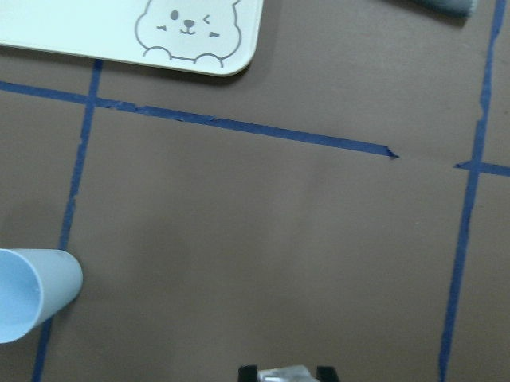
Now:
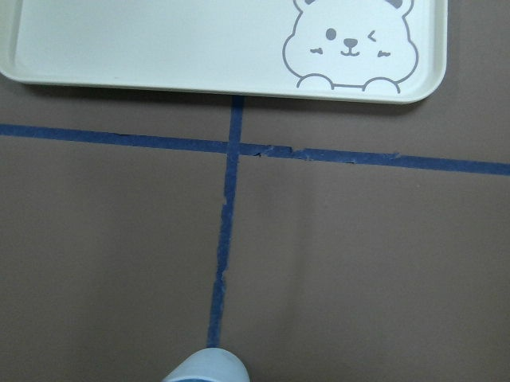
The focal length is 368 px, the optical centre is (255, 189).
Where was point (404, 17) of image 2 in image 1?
[234, 5]
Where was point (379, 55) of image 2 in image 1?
[210, 35]
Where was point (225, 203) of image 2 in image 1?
[80, 143]
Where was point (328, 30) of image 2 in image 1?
[173, 12]
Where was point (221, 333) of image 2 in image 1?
[68, 240]
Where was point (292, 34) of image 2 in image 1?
[144, 13]
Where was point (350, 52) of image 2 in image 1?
[187, 31]
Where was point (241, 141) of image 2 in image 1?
[97, 95]
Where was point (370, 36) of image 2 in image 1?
[205, 19]
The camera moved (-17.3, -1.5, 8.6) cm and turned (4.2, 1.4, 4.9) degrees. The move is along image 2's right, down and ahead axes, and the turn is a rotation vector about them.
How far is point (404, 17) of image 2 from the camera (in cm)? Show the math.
Same point in image 1: (234, 5)
Lens distortion: small
Without the rotation = (234, 5) rotated by (-4.2, -1.4, -4.9) degrees = (212, 40)
Parallax in x = 212 - 404 = -192 px
Pixels from centre = 212 - 255 = -43 px
Depth = (focal length × move right - pixels from centre × move ahead) / parallax = (368 × (-17.3) - (-43) × 8.6) / (-192) = (-6366.4 - (-369.8)) / (-192) = -5996.6 / (-192) = 31.2 cm
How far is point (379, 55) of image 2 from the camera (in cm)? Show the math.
Same point in image 1: (210, 35)
Lens distortion: small
Without the rotation = (210, 35) rotated by (-4.2, -1.4, -4.9) degrees = (191, 70)
Parallax in x = 191 - 379 = -188 px
Pixels from centre = 191 - 255 = -64 px
Depth = (focal length × move right - pixels from centre × move ahead) / parallax = (368 × (-17.3) - (-64) × 8.6) / (-188) = (-6366.4 - (-550.4)) / (-188) = -5816 / (-188) = 30.9 cm
